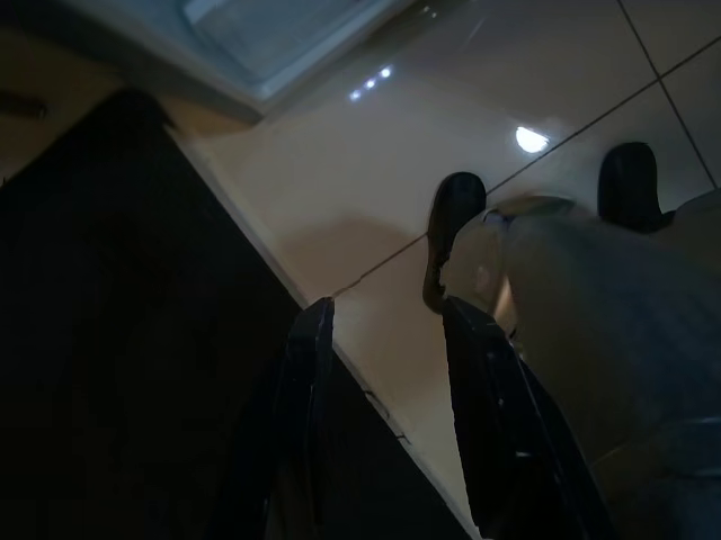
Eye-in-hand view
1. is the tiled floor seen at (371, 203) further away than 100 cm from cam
no
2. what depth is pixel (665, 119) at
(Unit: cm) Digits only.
56.8
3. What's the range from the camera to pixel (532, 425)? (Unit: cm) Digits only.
7.2
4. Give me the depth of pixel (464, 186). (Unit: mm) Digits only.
582
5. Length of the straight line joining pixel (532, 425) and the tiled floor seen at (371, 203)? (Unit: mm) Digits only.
556
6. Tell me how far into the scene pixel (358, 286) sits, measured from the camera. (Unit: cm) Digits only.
64.5
